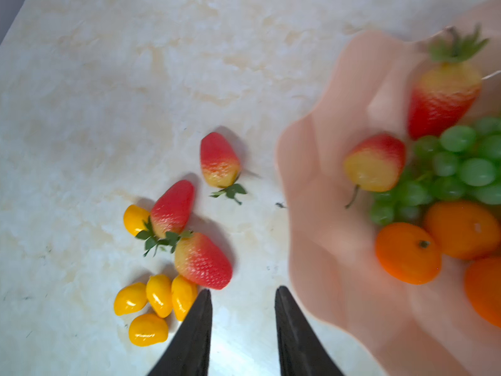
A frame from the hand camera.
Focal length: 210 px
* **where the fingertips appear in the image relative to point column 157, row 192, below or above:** Below
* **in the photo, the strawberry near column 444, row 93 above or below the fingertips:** Above
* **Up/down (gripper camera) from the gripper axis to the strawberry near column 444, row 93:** Up
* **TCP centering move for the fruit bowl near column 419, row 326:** Right 127 mm / down 69 mm
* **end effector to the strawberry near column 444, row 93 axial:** 105 mm
